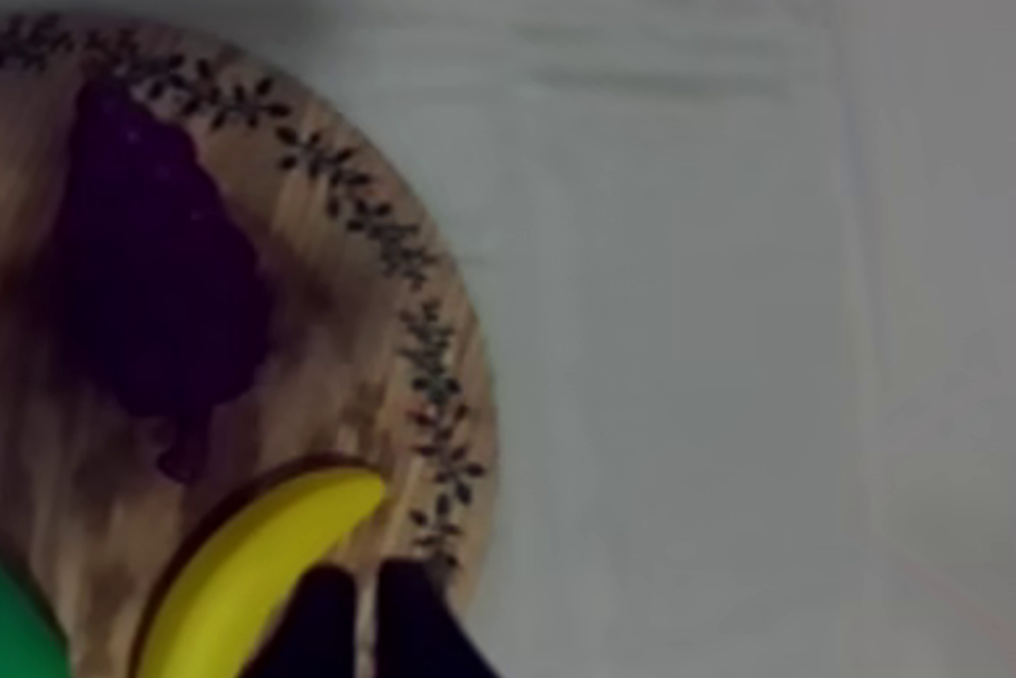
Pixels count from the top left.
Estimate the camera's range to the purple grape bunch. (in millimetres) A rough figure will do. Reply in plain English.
The purple grape bunch has a depth from the camera of 298 mm.
